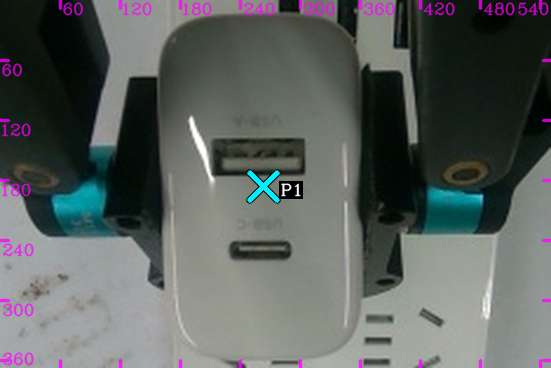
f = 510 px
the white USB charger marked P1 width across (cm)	3.4
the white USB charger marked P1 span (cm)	6.0
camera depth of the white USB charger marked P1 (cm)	8.8
